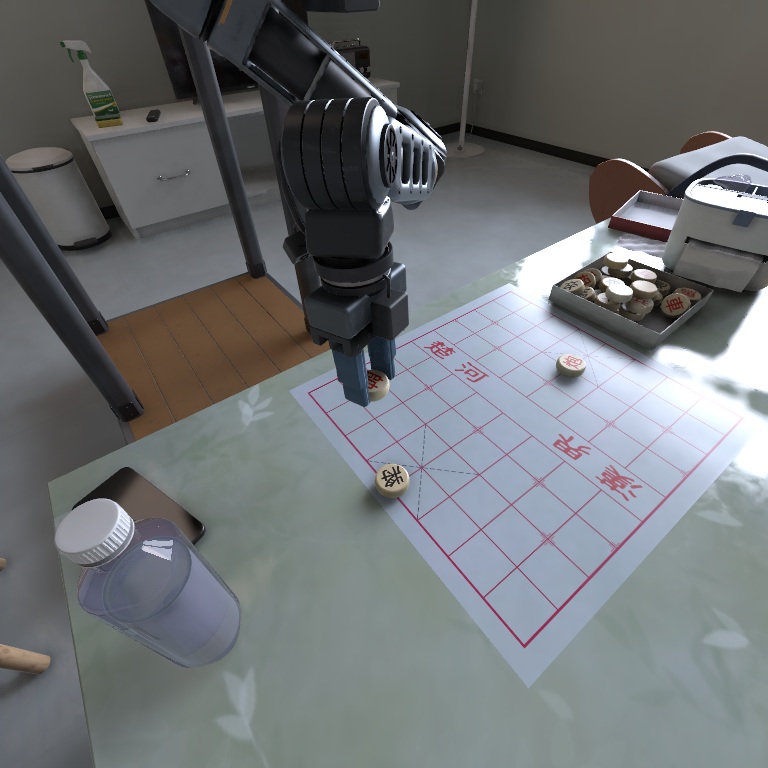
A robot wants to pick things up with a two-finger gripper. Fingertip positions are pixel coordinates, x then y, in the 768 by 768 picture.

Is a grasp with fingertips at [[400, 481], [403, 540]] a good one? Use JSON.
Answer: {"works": false, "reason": "finger_hits_object"}

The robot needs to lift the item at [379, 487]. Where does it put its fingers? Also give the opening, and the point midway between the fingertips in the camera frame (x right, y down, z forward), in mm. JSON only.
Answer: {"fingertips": [[366, 484], [418, 483]], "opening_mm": 60, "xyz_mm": [10, 117, 474]}

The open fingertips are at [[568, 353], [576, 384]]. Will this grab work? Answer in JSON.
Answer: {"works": true}

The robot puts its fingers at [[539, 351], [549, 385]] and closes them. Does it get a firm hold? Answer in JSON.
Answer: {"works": false, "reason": "misses"}

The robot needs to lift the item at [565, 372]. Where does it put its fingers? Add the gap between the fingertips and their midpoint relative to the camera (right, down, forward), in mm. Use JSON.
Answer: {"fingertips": [[548, 361], [591, 375]], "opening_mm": 61, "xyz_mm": [277, -23, 605]}

